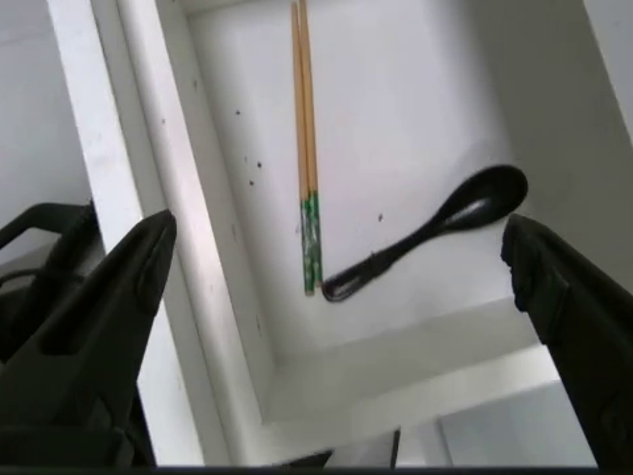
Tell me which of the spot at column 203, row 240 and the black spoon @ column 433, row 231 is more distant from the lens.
black spoon @ column 433, row 231
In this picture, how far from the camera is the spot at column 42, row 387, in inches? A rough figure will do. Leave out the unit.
3
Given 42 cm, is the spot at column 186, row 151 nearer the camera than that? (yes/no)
Yes
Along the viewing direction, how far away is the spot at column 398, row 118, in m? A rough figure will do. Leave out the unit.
0.35
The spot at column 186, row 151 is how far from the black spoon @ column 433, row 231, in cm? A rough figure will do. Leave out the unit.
21
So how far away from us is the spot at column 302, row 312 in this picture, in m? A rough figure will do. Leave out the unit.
0.34
